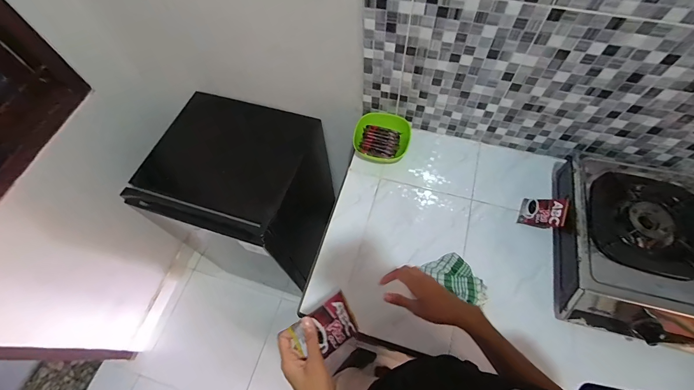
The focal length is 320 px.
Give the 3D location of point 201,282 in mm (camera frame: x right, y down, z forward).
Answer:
(-710, 430, 1565)

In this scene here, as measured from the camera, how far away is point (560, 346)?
699 mm

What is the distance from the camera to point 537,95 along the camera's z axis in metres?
0.725

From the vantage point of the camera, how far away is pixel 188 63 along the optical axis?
1099 millimetres

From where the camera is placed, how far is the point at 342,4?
2.608 ft

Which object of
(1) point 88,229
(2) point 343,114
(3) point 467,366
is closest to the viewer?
(3) point 467,366

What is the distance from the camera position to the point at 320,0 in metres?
0.822

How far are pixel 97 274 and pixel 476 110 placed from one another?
1.538 meters

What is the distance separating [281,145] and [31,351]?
1047 mm

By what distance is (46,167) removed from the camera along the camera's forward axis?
3.803 ft

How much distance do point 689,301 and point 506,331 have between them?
324mm

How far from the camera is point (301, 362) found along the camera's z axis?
444 millimetres

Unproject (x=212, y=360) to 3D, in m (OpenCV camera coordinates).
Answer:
(-0.604, 0.744, 1.437)

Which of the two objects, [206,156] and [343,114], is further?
[343,114]

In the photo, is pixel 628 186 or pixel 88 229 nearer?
pixel 628 186

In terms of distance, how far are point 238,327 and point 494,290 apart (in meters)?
1.211

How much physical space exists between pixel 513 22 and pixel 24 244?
1590mm

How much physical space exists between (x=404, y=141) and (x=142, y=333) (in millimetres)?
1399

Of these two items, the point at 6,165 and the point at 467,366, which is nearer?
the point at 467,366

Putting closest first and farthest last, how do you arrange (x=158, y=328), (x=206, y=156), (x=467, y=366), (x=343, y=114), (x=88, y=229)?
(x=467, y=366)
(x=206, y=156)
(x=343, y=114)
(x=88, y=229)
(x=158, y=328)

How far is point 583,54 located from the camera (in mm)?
620

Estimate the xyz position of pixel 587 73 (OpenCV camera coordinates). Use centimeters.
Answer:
(48.4, -24.6, 64.5)

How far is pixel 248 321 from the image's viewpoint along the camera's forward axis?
60.10 inches
